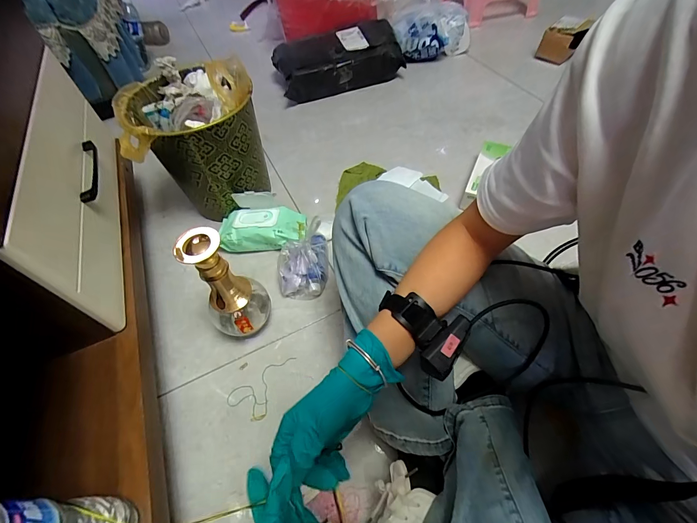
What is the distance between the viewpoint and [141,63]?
46.11 inches

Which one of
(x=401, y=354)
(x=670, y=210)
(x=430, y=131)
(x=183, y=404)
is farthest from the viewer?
(x=430, y=131)

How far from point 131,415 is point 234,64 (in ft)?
1.903

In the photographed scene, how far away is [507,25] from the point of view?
1291 millimetres

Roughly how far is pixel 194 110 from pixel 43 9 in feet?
2.083

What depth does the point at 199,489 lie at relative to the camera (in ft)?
1.617

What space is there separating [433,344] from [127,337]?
437 mm

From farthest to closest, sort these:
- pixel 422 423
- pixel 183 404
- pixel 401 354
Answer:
pixel 183 404
pixel 422 423
pixel 401 354

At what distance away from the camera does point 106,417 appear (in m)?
0.427

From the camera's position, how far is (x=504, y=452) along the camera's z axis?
1.293 ft

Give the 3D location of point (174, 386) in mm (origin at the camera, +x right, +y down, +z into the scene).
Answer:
(-301, 216, 579)

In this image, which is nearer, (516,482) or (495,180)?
(495,180)

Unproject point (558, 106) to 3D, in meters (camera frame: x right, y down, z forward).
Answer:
(0.153, -0.113, 0.244)

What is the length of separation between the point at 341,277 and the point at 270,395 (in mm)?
254

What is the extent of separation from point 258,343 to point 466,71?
1099mm

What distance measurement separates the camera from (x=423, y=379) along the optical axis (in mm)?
422

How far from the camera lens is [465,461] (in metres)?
0.384

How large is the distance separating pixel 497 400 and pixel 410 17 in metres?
1.156

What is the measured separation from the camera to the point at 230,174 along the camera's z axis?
68.7 cm

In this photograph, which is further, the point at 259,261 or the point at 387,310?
the point at 259,261

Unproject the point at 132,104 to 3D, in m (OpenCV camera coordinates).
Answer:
(-0.416, -0.303, 0.647)

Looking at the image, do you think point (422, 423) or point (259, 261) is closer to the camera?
point (422, 423)

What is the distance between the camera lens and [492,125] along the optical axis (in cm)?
93.0
